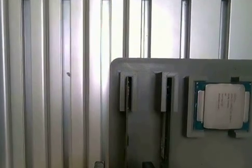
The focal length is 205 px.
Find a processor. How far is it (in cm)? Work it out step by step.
Location: (222, 106)
Opposite edges: (194, 105), (249, 106)
Size in the image = sqrt((249 - 194)^2 + (106 - 105)^2) = 55 px
Actual size: about 5.1 cm
Depth = focal length * actual size / size in the image = 205 * 5.1 / 55 = 19.0 cm
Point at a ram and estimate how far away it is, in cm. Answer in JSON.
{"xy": [127, 134], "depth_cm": 20.4}
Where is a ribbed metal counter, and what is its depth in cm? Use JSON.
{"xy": [46, 108], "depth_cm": 21.5}
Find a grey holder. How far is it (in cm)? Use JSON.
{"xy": [150, 71], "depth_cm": 20.1}
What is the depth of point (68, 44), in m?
0.210
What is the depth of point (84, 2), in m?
0.207
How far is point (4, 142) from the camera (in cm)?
21.5
